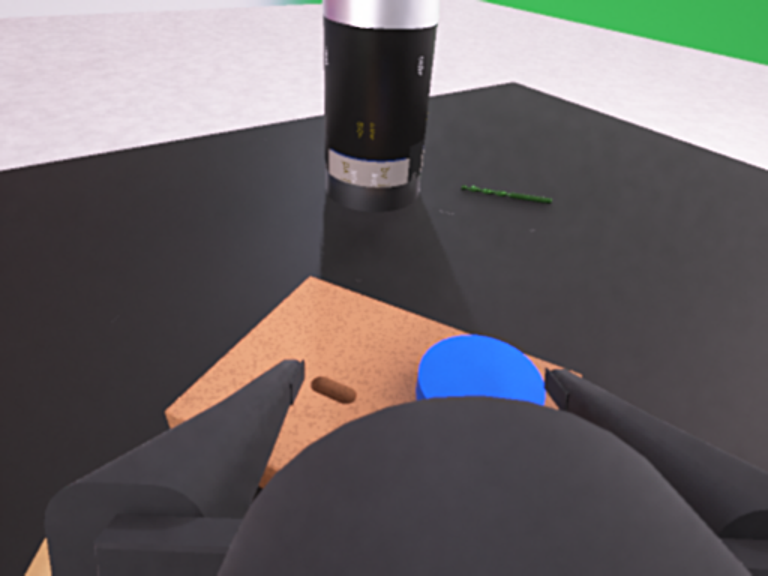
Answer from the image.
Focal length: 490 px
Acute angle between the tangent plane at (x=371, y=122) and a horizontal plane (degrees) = 90
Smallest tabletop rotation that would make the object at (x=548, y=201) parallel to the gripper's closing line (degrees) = 11
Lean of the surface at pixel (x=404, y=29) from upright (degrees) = 1
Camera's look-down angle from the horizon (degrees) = 38
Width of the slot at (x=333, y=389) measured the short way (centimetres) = 0.7
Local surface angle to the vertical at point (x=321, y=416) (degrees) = 90
